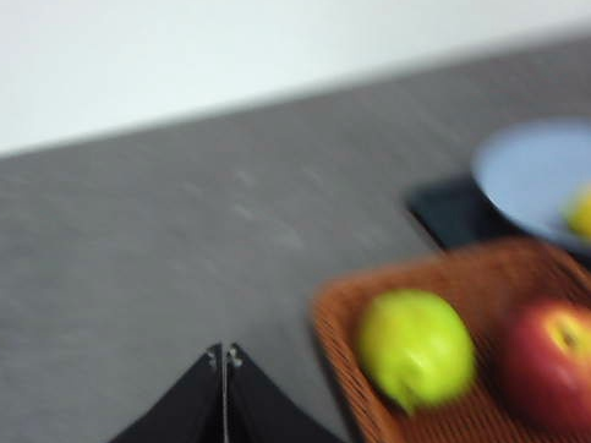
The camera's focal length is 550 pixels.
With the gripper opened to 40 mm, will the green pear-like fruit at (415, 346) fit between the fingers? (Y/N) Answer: N
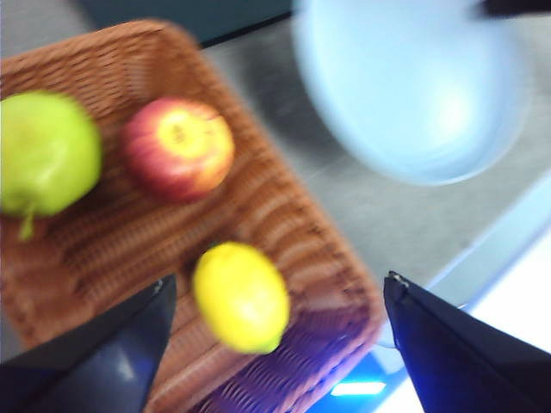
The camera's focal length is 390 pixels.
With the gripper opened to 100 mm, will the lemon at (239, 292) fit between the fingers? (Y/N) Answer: Y
